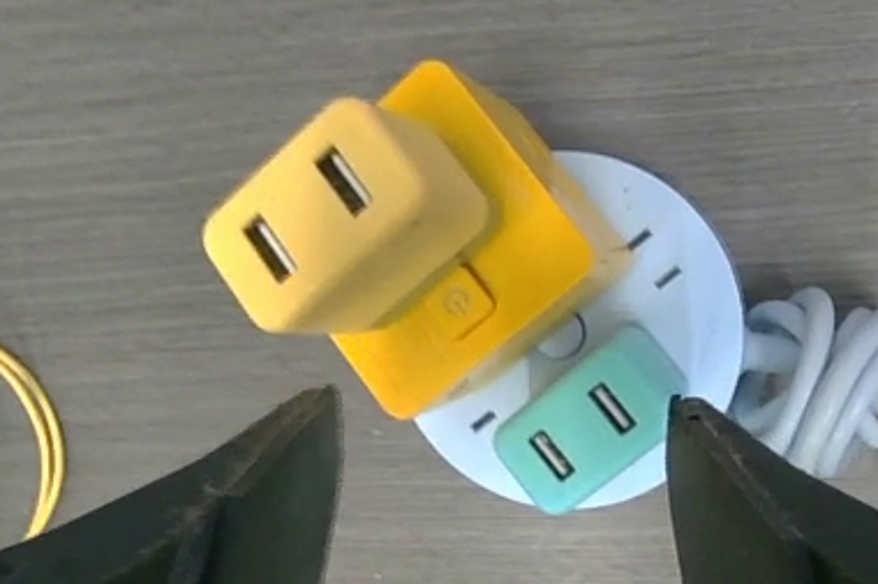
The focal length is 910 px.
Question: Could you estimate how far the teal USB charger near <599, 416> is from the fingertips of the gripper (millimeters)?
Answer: Around 59 mm

